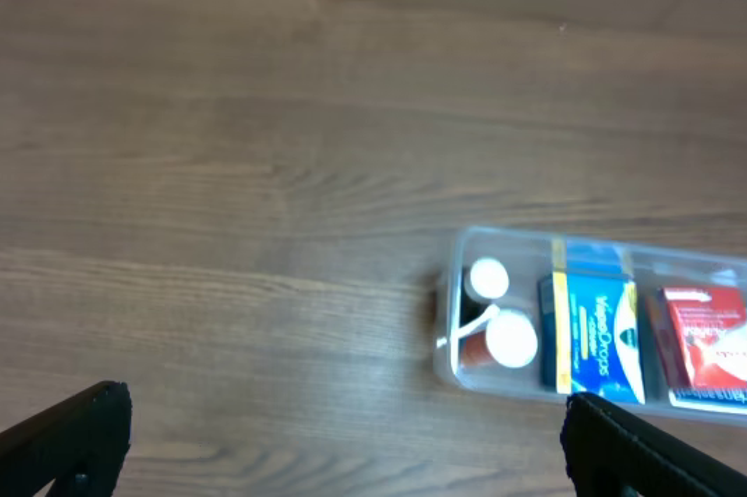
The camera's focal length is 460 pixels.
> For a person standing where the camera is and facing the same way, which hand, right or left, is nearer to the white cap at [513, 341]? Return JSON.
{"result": "right"}
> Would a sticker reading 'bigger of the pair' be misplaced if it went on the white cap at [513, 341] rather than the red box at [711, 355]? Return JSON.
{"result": "yes"}
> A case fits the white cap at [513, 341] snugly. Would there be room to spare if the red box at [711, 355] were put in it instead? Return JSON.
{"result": "no"}
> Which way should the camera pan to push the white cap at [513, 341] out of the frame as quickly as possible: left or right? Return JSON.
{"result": "left"}
